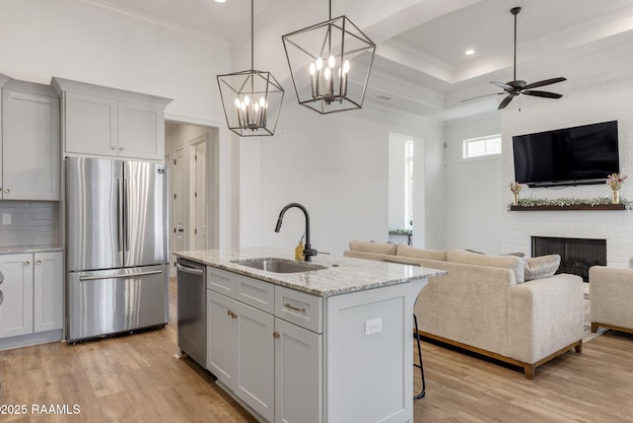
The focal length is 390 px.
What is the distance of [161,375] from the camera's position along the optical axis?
2.97 meters

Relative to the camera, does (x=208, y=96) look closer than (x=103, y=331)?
No

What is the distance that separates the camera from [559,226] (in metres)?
6.26

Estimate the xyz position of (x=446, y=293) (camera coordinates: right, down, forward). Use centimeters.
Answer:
(115, 72, 344)

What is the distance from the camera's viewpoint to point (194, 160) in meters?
6.31

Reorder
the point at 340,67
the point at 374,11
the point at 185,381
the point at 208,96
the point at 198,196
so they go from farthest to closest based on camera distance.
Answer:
the point at 198,196
the point at 208,96
the point at 374,11
the point at 185,381
the point at 340,67

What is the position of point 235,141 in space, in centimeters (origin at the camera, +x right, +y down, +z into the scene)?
(-108, -94, 523)

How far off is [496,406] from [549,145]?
513 centimetres

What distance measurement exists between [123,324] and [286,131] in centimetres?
344

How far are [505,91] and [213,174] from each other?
13.1 feet

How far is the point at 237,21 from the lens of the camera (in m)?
4.78

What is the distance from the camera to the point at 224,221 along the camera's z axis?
17.5ft

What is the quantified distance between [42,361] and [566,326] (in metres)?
4.40

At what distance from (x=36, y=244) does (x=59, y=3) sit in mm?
2557

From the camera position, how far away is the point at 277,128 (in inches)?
229

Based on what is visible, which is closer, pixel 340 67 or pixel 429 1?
pixel 340 67

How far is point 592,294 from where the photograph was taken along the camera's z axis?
4.02m

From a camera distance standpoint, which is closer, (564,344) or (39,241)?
(564,344)

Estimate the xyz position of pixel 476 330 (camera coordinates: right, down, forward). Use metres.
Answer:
(1.32, 0.98, 3.24)

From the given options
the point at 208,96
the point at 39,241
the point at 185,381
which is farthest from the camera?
the point at 208,96

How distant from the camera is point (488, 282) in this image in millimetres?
3121

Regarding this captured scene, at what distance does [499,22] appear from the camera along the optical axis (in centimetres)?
498

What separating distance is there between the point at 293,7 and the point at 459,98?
4.04 metres
